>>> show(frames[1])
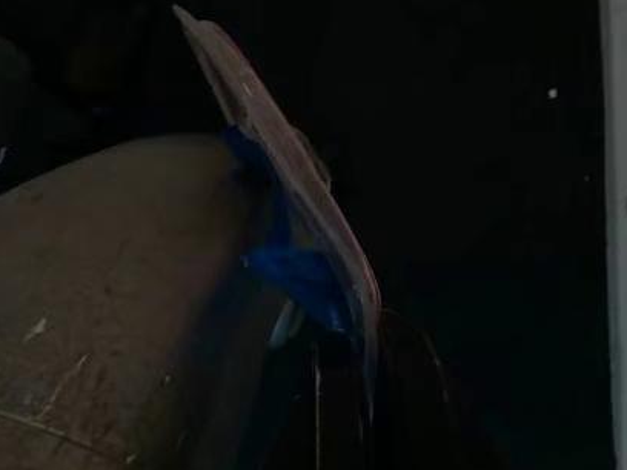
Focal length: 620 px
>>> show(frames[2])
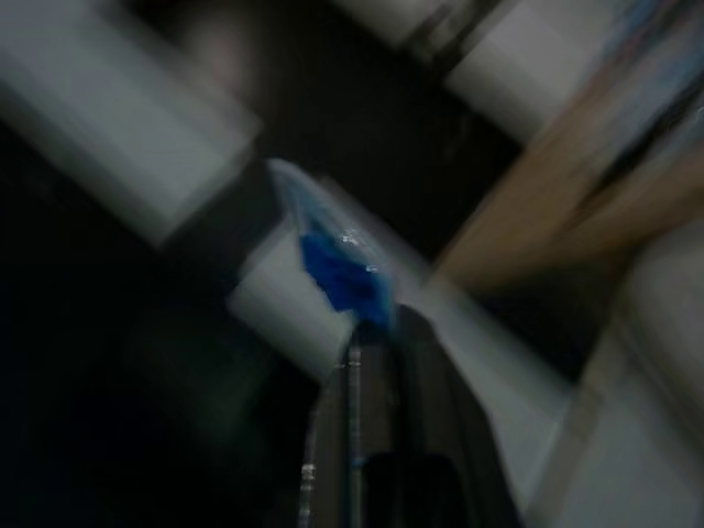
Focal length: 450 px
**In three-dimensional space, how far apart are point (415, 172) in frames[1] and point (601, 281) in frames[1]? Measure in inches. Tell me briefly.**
Just about 8.8 inches.

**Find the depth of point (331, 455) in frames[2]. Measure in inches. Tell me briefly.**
Maybe 2.7 inches.

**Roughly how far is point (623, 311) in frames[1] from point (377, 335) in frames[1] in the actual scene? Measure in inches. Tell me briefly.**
I get 25.1 inches.

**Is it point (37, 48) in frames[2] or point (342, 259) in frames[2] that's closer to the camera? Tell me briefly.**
It's point (342, 259) in frames[2].

